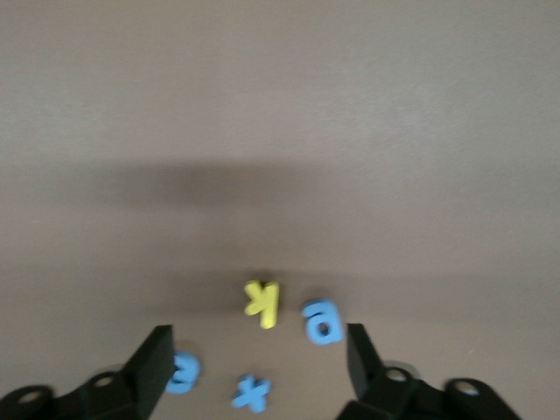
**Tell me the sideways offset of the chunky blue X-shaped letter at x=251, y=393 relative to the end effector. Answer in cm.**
Left: 1.2 cm

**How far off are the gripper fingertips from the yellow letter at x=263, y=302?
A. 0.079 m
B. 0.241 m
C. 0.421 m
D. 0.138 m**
A

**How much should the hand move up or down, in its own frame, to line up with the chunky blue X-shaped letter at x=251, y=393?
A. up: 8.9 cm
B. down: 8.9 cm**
B

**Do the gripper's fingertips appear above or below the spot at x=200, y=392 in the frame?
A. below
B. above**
B

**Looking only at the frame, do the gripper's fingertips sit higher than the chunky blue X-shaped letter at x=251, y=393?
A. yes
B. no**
A

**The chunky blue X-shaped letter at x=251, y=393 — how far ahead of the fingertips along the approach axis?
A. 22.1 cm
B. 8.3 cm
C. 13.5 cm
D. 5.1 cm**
B

